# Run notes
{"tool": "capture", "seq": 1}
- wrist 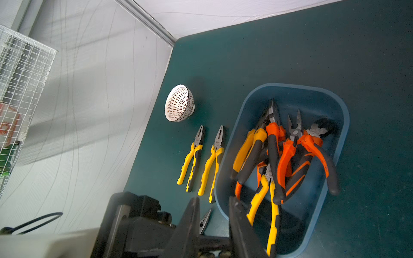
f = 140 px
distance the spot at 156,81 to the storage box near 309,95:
0.620 m
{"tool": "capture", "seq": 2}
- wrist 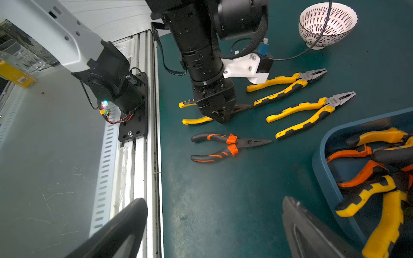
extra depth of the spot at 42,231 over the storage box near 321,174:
0.076 m
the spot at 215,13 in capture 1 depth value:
0.468 m
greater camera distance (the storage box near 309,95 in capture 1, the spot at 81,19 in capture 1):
The spot at 81,19 in capture 1
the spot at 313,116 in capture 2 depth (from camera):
0.293 m
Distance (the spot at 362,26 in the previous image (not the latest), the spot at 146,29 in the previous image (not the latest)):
0.674 m
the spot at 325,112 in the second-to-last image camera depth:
0.247 m
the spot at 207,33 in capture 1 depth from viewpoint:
0.553 m
